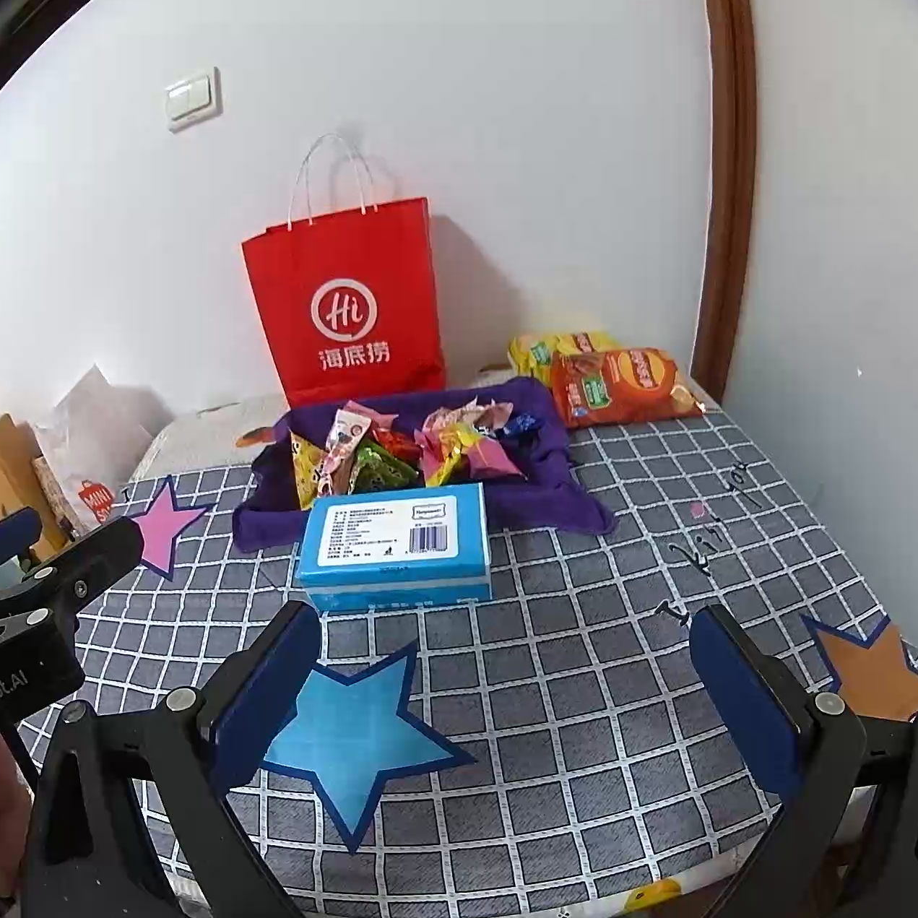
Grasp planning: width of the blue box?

9.9 cm

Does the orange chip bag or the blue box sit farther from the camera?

the orange chip bag

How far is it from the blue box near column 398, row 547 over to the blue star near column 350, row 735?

15.1 cm

